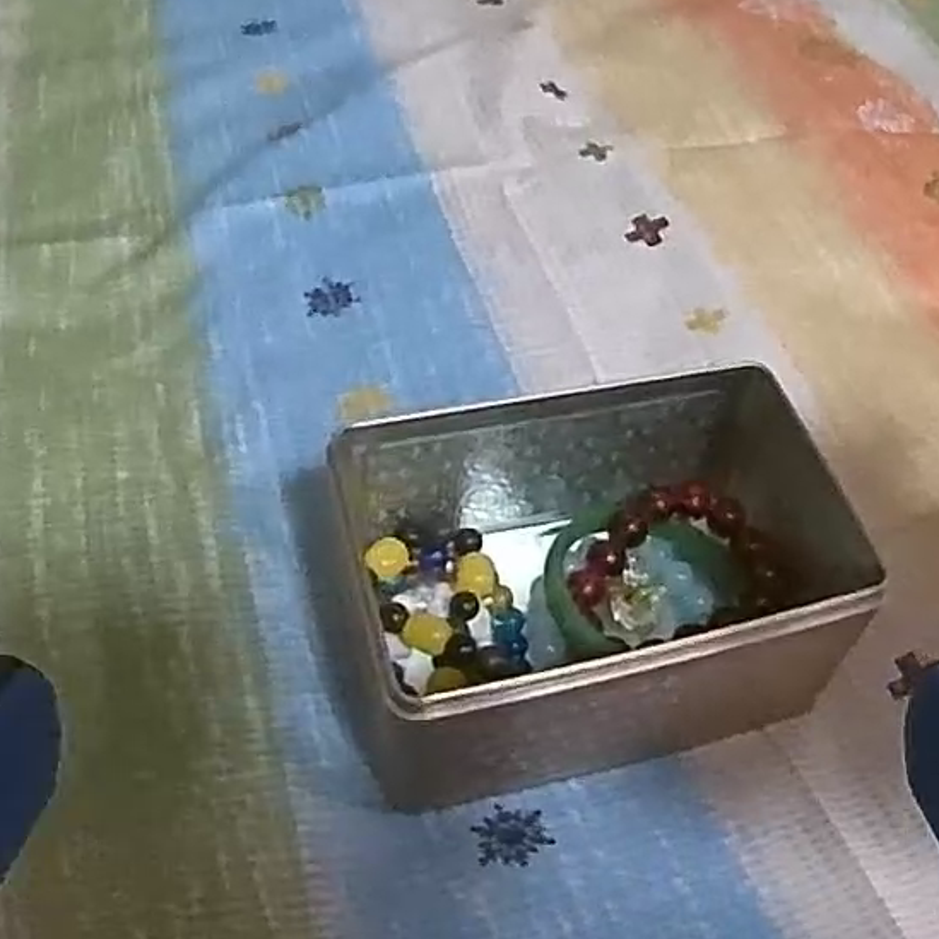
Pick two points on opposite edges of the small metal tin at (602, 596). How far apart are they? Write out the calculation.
True size ≈ 11.2 cm
Edges: (555, 394), (642, 761)
Size in the image = √((642 − 555)² + (761 − 394)²) = 377 px
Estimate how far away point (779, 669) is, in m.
0.276
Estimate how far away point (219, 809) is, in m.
0.272
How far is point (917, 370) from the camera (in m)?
0.414
